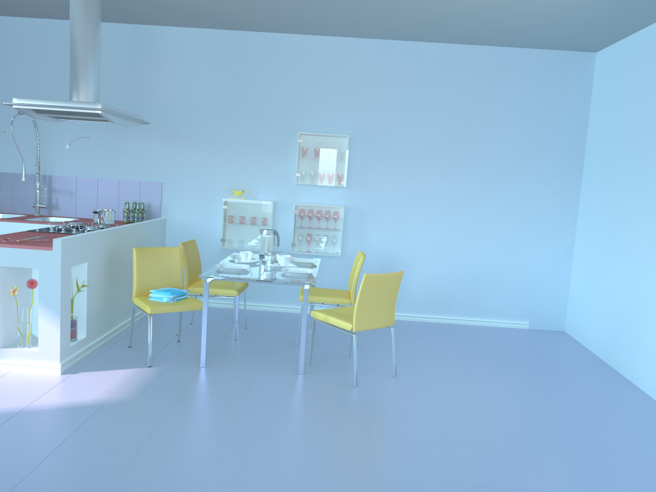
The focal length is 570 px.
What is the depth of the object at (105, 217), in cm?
437.7
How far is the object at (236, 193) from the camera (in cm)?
510.0
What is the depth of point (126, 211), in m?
5.002
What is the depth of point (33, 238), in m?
3.540
